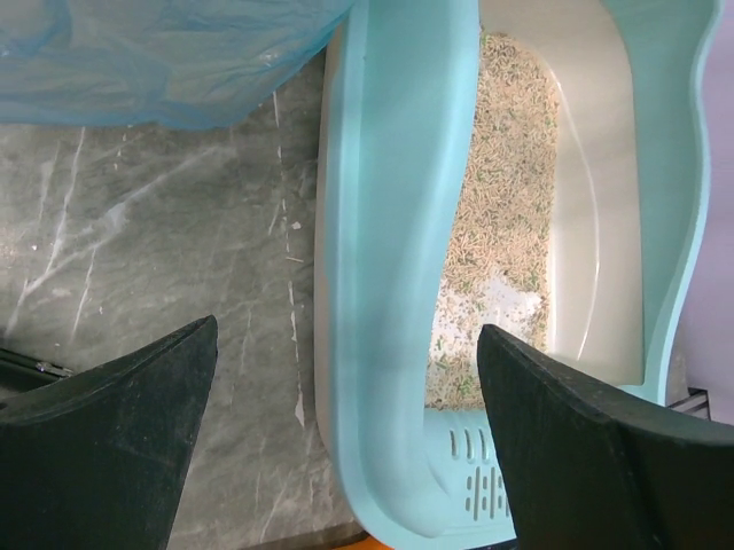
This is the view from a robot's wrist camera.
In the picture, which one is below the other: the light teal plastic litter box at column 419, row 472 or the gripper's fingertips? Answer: the light teal plastic litter box at column 419, row 472
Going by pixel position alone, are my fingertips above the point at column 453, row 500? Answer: yes
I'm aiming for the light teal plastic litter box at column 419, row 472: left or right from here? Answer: right
